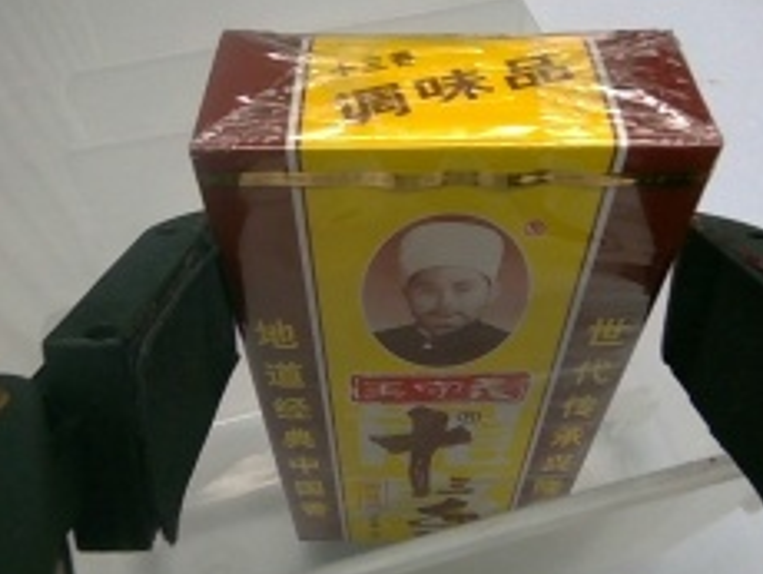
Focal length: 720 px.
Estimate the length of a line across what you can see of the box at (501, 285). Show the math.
True size ≈ 5.2 cm
Endpoints: (233, 285), (658, 285)
Size in pixels = 658 - 233 = 425 px
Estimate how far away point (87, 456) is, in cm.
6.7
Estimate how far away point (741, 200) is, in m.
0.23
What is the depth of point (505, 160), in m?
0.07
